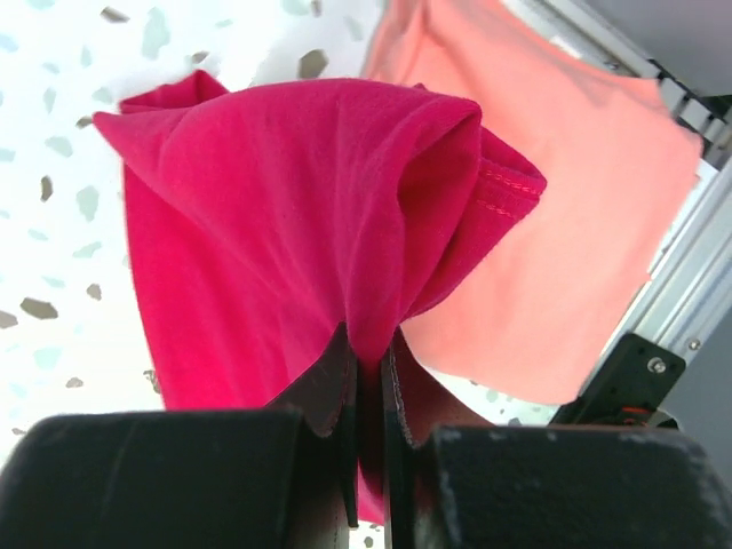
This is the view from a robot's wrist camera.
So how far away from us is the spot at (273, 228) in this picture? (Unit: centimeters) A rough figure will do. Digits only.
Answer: 15
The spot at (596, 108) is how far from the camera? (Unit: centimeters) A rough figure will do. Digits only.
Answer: 27
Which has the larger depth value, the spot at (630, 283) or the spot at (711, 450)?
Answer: spot at (711, 450)
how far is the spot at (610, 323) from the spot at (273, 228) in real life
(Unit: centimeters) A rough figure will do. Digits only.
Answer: 28
